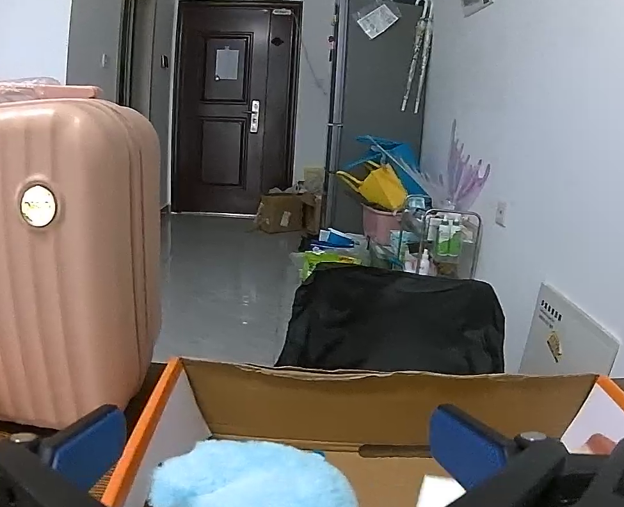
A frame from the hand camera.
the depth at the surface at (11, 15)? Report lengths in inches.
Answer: 79.1 in
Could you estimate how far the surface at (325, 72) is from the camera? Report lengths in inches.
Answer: 169.2 in
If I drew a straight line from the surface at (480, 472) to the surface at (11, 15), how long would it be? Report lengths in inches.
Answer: 113.6 in
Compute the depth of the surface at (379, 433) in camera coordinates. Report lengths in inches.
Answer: 12.9 in
